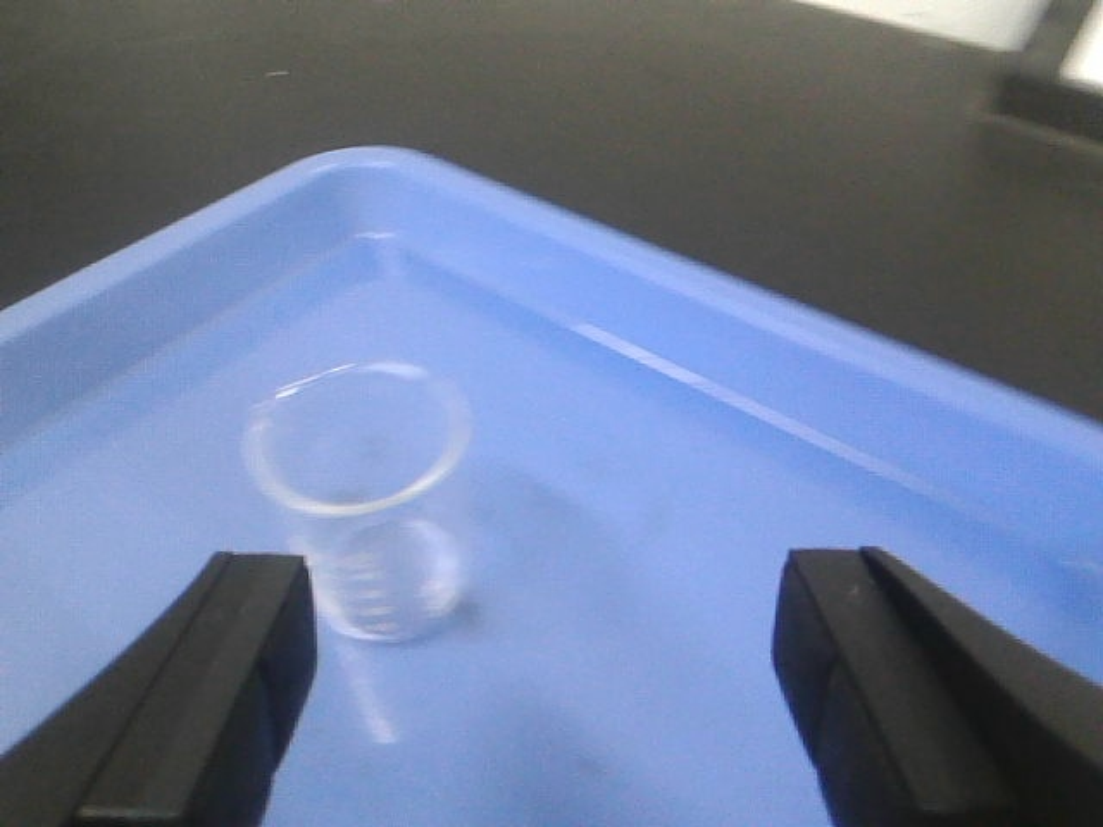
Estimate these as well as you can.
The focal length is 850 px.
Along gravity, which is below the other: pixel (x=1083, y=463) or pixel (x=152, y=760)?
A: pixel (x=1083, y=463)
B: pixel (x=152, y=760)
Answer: A
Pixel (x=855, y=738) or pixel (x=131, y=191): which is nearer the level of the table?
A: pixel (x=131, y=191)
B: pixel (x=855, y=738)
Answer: A
